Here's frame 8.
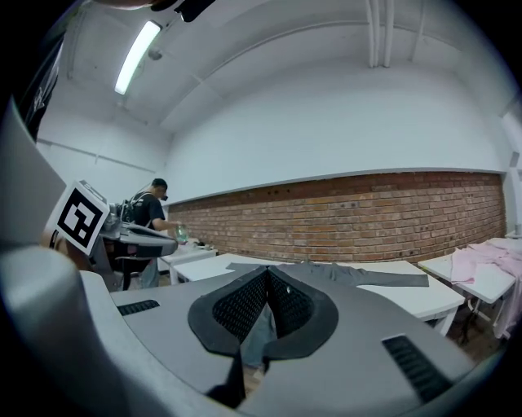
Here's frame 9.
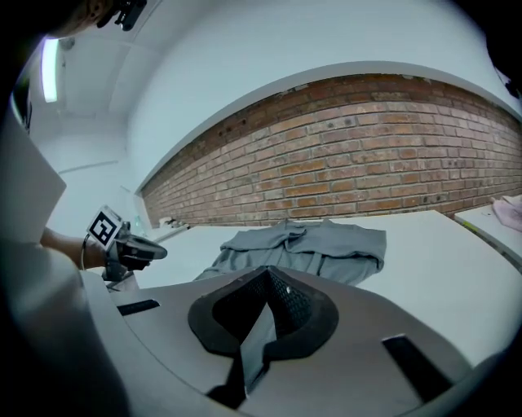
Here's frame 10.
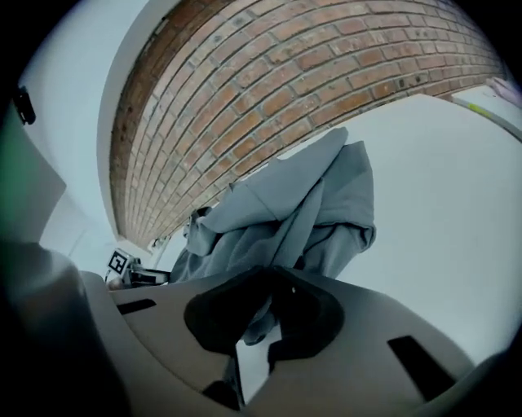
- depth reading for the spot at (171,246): 72 centimetres
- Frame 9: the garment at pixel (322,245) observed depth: 33 centimetres
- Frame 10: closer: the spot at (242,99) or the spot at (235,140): the spot at (242,99)
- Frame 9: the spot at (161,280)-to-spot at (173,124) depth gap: 38 centimetres
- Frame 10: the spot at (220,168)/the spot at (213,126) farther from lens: the spot at (220,168)
